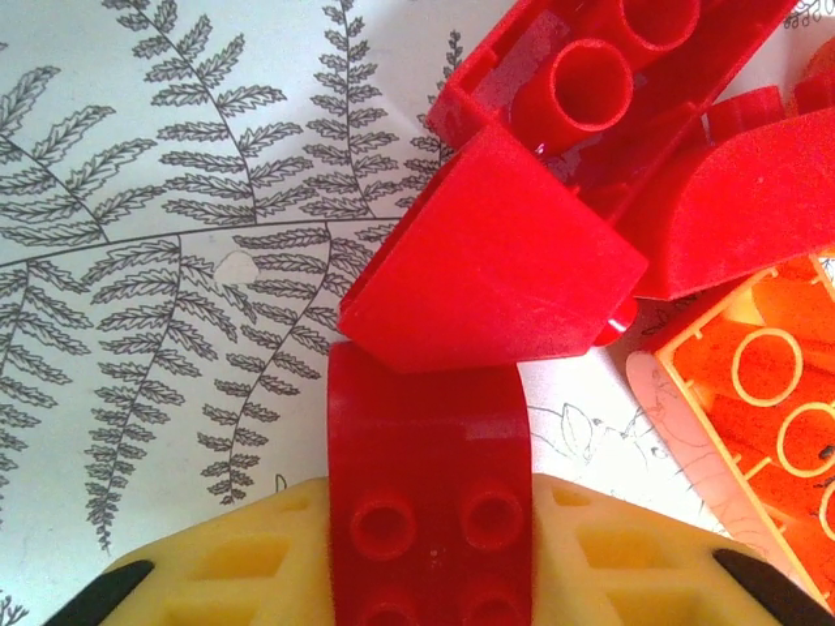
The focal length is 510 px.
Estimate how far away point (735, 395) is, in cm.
8.4
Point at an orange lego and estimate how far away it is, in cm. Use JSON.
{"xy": [770, 393], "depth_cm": 8.4}
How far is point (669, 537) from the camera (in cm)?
6.9
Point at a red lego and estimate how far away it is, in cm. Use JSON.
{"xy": [429, 471], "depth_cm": 7.7}
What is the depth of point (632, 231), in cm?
7.1
